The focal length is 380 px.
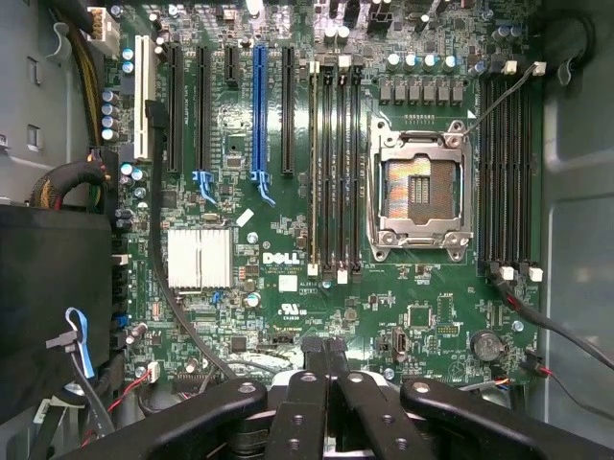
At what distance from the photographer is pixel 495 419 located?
0.087 meters

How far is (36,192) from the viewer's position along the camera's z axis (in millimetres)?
207

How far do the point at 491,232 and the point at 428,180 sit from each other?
61mm

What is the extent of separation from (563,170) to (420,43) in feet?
0.447

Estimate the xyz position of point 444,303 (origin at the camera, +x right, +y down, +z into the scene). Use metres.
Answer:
(0.103, 0.051, 0.279)

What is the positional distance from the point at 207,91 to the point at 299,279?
15.3 centimetres

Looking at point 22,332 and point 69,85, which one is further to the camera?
point 69,85

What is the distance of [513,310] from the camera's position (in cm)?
25.8

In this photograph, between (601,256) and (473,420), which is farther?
(601,256)

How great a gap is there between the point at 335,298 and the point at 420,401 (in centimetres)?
18.3

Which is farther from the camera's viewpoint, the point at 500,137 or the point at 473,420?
the point at 500,137

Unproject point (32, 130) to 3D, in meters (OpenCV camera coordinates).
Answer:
(-0.159, -0.060, 0.216)

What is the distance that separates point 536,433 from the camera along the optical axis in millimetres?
81

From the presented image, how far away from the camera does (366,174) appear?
10.87 inches

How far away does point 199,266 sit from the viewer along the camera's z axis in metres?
0.269

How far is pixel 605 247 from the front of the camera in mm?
224

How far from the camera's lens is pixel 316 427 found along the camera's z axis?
80 millimetres

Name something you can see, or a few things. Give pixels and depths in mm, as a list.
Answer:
- empty CPU socket (420, 197): 276 mm
- green mobo (288, 288): 278 mm
